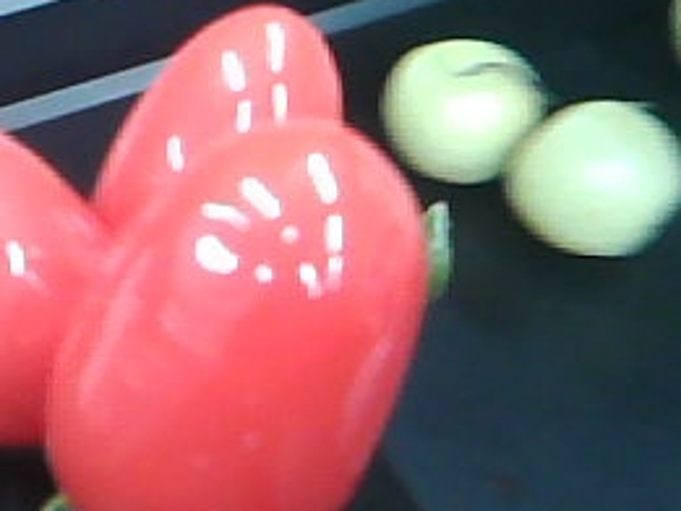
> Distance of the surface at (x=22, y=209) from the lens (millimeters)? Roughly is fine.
125 millimeters.
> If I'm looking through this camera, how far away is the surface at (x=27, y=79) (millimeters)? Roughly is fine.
I'd say 814 millimeters.
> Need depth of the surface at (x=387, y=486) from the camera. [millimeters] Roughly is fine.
It's 113 millimeters away.
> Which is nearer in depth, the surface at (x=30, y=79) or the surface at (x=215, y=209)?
Going with the surface at (x=215, y=209).
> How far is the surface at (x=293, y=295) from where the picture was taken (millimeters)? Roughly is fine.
Roughly 100 millimeters from the viewpoint.
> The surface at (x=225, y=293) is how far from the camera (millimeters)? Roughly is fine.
Approximately 99 millimeters.
